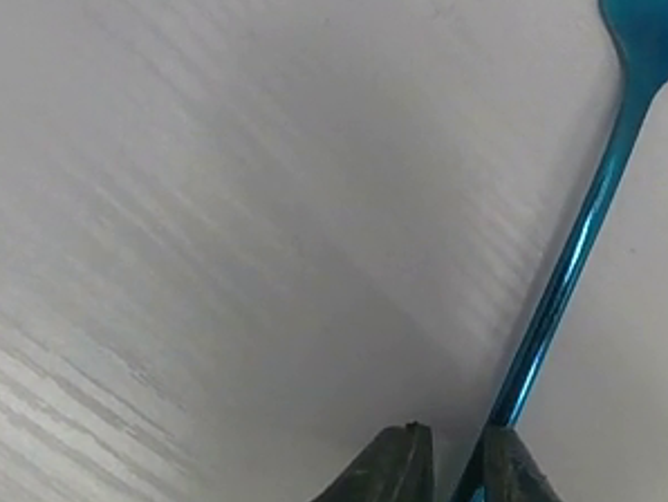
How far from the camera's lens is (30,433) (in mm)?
152

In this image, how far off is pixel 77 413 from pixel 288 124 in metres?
0.059

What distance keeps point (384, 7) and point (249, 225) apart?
0.132ft

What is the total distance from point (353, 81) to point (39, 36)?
0.046 m

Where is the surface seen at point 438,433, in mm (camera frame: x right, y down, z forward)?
(18, 32, 151)

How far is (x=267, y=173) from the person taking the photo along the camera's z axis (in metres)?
0.145

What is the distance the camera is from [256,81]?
0.468ft

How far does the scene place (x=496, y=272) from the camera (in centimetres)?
14.7

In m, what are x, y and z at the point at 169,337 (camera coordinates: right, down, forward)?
(-0.026, 0.014, 0.149)

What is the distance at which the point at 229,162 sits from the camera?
0.475ft

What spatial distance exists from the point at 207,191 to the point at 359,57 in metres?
0.032

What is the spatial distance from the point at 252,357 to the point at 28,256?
1.49 inches

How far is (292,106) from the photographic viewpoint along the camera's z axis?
0.143m

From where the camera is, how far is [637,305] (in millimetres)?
148

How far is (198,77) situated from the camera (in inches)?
5.62

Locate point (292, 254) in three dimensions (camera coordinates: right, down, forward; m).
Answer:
(-0.006, 0.001, 0.147)

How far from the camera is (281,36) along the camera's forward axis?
5.58 inches

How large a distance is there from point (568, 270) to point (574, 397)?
0.078ft
